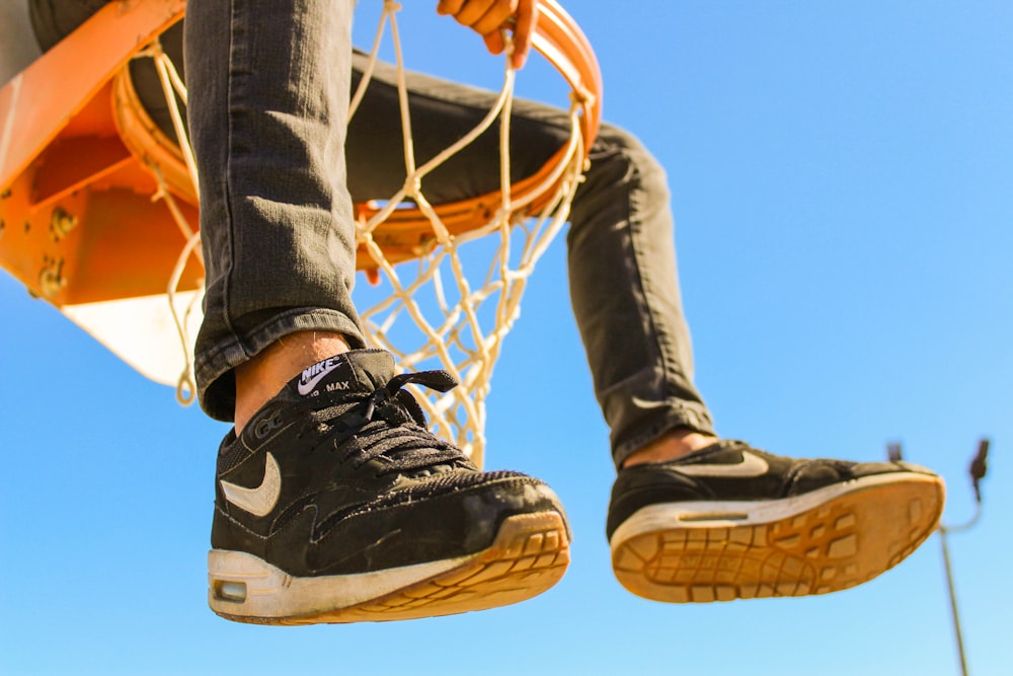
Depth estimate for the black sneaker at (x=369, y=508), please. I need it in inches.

Depth: 39.3 inches.

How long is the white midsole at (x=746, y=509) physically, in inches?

It's 11.8 inches long.

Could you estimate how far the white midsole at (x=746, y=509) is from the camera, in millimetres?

Depth: 1332 millimetres.

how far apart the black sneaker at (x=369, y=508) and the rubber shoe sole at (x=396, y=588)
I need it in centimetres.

About 5.9 centimetres.

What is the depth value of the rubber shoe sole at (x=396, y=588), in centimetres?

Maybe 97.7 centimetres.

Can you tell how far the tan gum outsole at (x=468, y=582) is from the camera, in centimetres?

About 97.7 centimetres.

